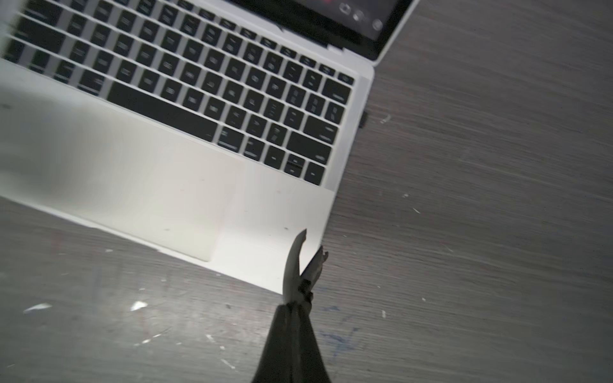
Tell me the distance from the viewpoint to the spot at (162, 48). [meters] 0.183
If you measured straight from the spot at (162, 48) to the spot at (437, 309) with a ruler, what would you get in meters? 0.340
closer to camera: the spot at (416, 212) or the spot at (207, 153)? spot at (207, 153)
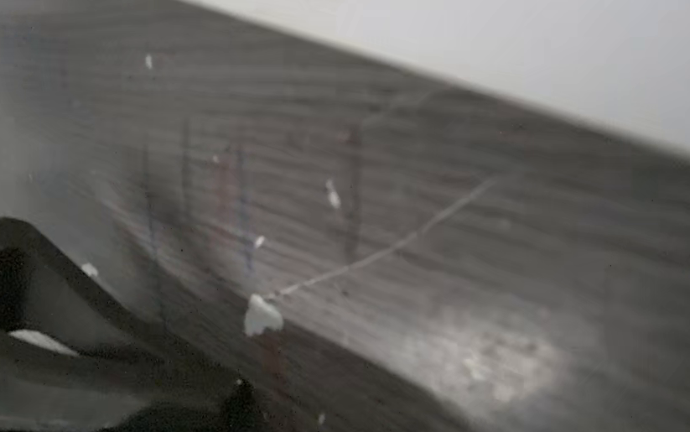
Tell me the distance from the viewpoint to the spot at (366, 351). [meters] 0.081
If you measured straight from the spot at (37, 72) to the spot at (294, 183) with a ruler, what would you get in meters? 0.095
closer to camera: the spot at (278, 424) or the spot at (642, 160)? spot at (642, 160)
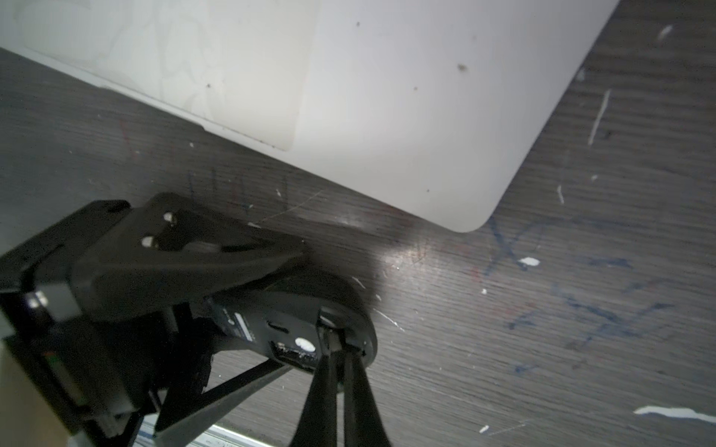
Tell me the distance from the viewpoint to the spot at (396, 337). [meters] 0.147
If you measured straight from the spot at (396, 337) to the spot at (123, 221) with a ruler, what would you get in meters? 0.141
closer to camera: the spot at (110, 395) or the spot at (616, 431)? spot at (110, 395)
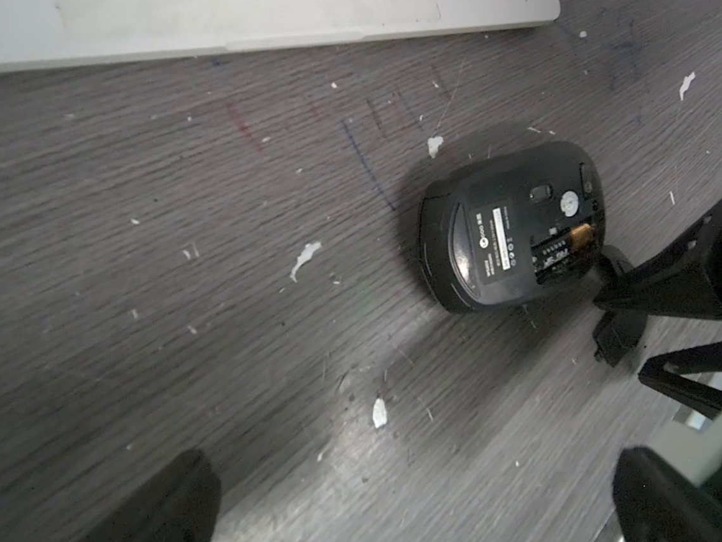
Tell me the distance from the viewpoint to the spot at (6, 78). [meters] 0.124
If you measured straight from the spot at (13, 199) to the spot at (6, 78) with a ruler, what would you get in meters? 0.031
closer to camera: the spot at (482, 7) or the spot at (107, 392)? spot at (107, 392)
